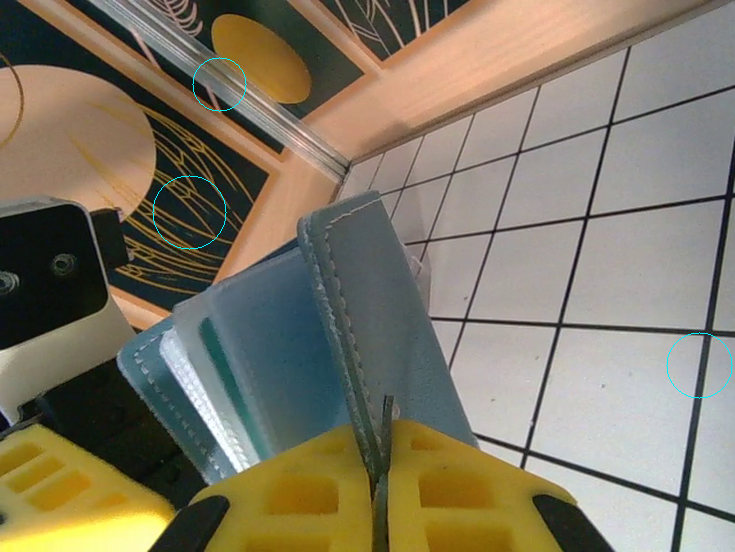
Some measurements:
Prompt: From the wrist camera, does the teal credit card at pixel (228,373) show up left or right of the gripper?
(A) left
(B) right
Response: A

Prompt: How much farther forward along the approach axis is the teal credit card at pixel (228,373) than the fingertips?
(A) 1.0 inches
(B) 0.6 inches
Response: A

